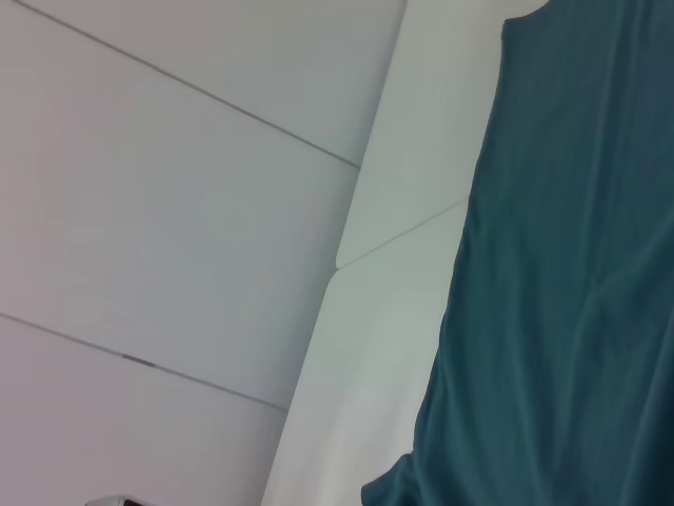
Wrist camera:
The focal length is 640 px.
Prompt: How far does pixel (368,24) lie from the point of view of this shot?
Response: 1081 millimetres from the camera.

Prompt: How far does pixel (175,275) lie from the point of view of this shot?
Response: 889 millimetres from the camera.

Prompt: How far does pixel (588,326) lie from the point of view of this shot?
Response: 386 millimetres from the camera.

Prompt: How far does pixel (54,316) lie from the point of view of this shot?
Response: 826 millimetres from the camera.

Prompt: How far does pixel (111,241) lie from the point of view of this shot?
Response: 868 millimetres from the camera.

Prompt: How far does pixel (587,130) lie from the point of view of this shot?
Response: 474 millimetres from the camera.

